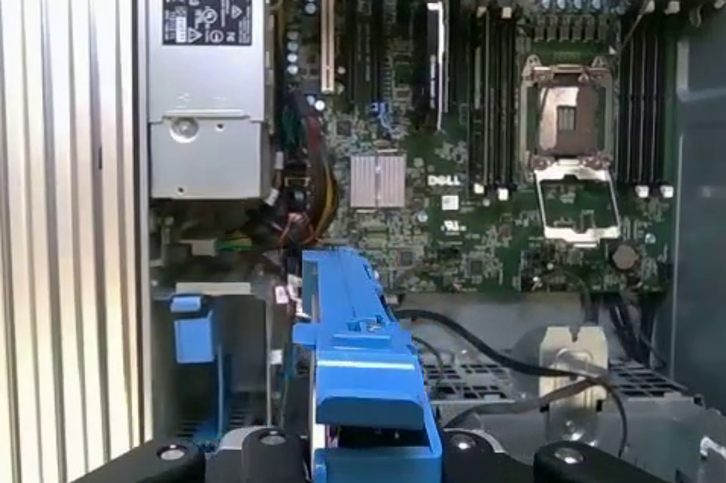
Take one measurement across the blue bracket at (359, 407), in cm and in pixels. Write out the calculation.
Physical span: about 2.2 cm
Edge pixels: (310, 414), (429, 398)
Span in pixels = sqrt((429 - 310)^2 + (414 - 398)^2) = 120 px
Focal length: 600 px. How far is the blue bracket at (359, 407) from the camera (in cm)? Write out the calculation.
Depth = focal length * physical span / span in pixels = 600 * 2.2 / 120 = 11.0 cm
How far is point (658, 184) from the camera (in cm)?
49.5
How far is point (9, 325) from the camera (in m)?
0.535
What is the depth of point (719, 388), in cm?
44.7
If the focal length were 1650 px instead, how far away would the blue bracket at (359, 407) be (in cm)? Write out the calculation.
Depth = focal length * physical span / span in pixels = 1650 * 2.2 / 120 = 30.3 cm
